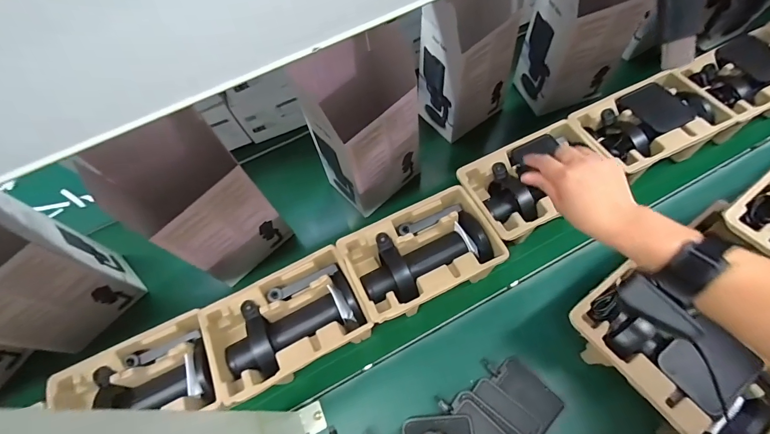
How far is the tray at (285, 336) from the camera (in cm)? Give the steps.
Endpoints: (206, 407), (373, 324)
Physical size ≈ 27.5 cm
Size in the image = √((373 − 206)² + (407 − 324)²) = 186 px
Focal length ≈ 370 px
Distance = focal length × physical size / size in the image = 370 × 27.5 / 186 = 54.7 cm
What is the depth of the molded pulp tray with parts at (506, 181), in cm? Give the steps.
Endpoints: (482, 213), (590, 140)
Physical size ≈ 22.2 cm
Size in the image = √((590 − 482)² + (213 − 140)²) = 130 px
Distance = focal length × physical size / size in the image = 370 × 22.2 / 130 = 63.2 cm
